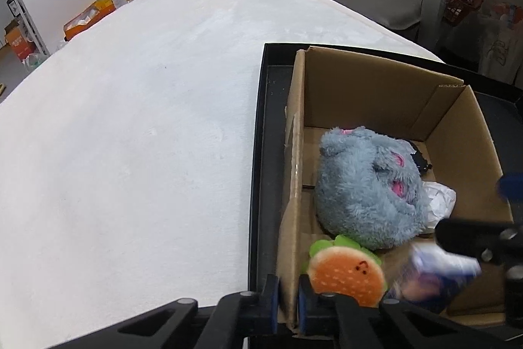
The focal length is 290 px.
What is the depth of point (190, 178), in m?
0.258
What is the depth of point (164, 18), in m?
0.376
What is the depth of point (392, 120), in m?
0.258
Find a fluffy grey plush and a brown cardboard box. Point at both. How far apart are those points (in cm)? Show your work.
Fluffy grey plush: pixel (371, 198), depth: about 18.0 cm
Brown cardboard box: pixel (395, 98), depth: about 23.2 cm
Difference across the image: about 10.4 cm
Depth difference = 23.2 - 18.0 = 5.2 cm
Distance = sqrt(difference across the image^2 + depth difference^2) = sqrt(10.4^2 + 5.2^2) = 11.6 cm
